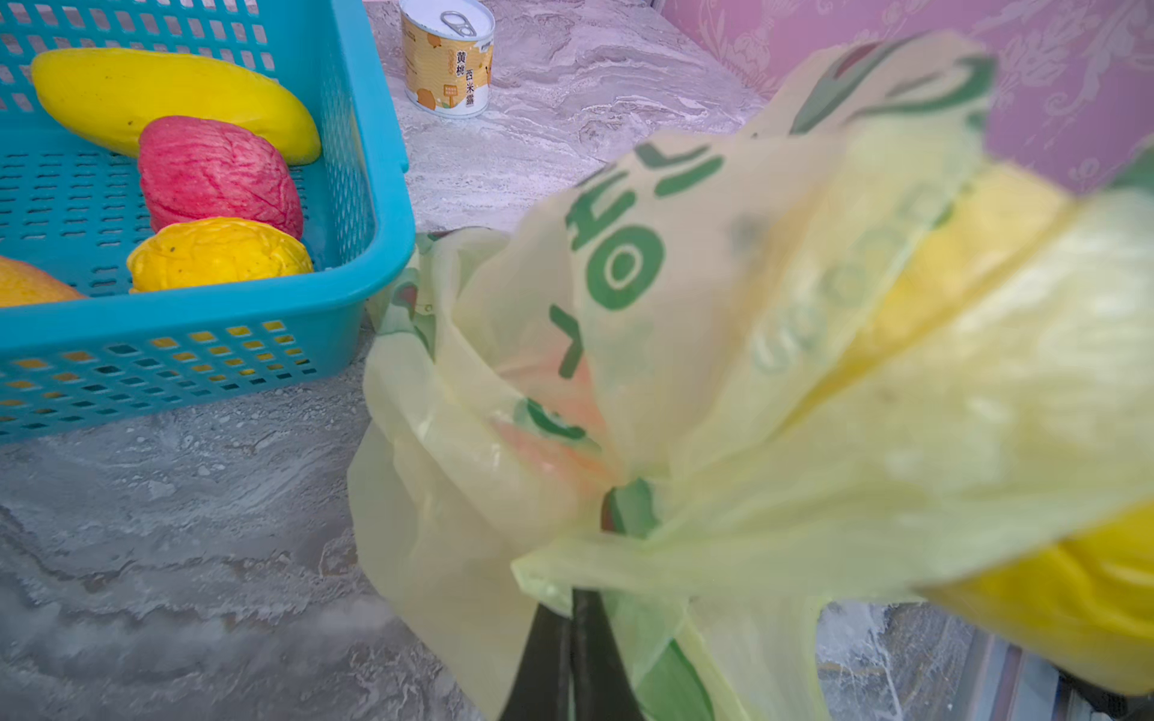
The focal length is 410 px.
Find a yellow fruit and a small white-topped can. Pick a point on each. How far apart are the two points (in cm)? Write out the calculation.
Yellow fruit: at (210, 251), depth ≈ 16.7 cm
Small white-topped can: at (446, 28), depth ≈ 31.9 cm
Offset across the image ≈ 20.6 cm
Depth offset = 31.9 - 16.7 = 15.2 cm
Total distance = √(offset across the image² + depth offset²) = √(20.6² + 15.2²) = 25.6 cm
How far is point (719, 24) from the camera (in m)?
0.62
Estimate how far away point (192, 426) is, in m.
0.19
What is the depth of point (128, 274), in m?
0.22
